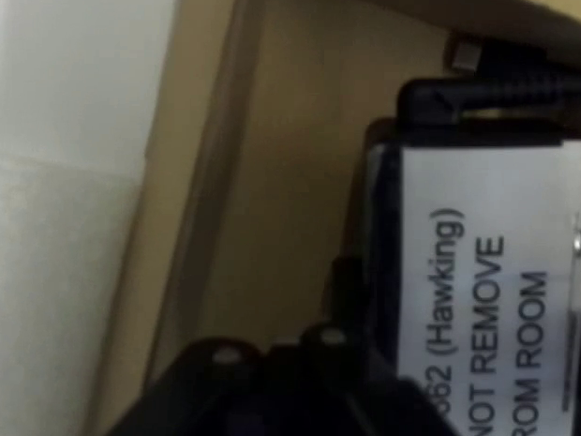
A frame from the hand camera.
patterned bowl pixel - Patterned bowl not visible
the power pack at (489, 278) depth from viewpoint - 142 mm
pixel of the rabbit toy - Can't see any rabbit toy
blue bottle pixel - Can't see any blue bottle
